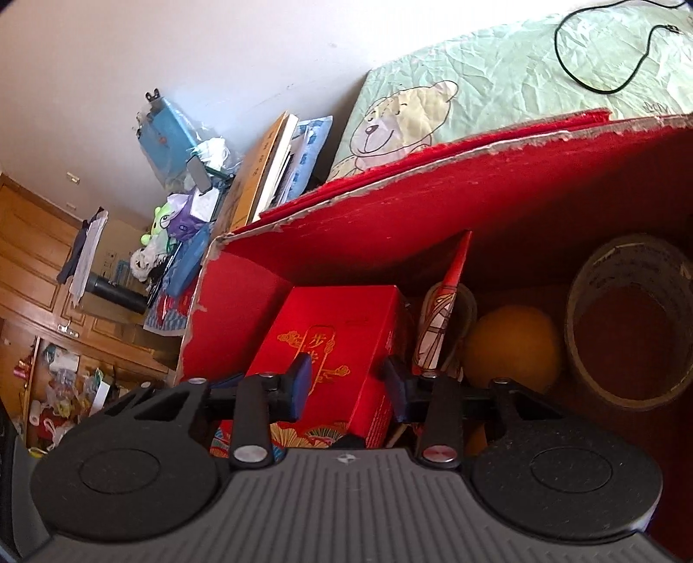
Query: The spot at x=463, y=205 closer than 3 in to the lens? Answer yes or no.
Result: No.
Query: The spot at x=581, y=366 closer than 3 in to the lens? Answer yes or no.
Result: No.
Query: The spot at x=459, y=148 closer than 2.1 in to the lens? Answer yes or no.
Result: No.
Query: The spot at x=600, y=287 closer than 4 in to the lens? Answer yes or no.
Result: No.
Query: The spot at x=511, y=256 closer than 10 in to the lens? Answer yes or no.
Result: Yes.
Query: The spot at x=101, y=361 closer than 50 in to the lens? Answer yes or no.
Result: No.
